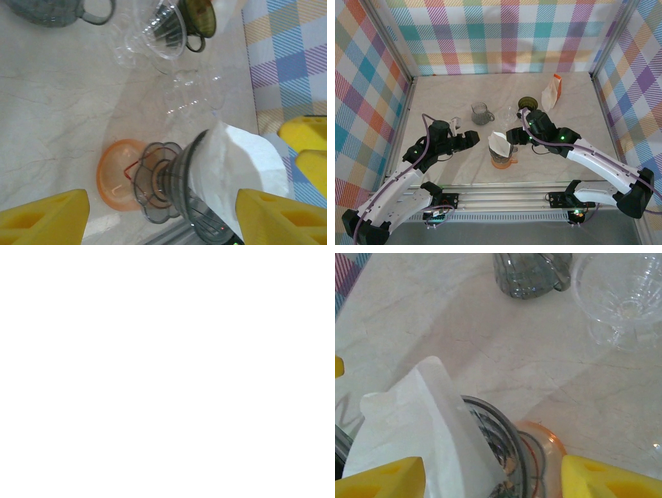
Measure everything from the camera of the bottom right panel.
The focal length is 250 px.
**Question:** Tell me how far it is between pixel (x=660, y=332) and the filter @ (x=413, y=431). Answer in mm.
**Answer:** Approximately 277mm.

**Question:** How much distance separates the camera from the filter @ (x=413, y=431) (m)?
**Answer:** Approximately 0.146m.

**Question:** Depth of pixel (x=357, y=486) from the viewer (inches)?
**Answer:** Approximately 2.7in.

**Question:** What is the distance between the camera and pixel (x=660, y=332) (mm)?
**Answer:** Approximately 282mm.

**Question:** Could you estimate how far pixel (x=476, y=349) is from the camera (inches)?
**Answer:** Approximately 14.7in.

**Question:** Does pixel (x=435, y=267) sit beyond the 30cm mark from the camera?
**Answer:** Yes.

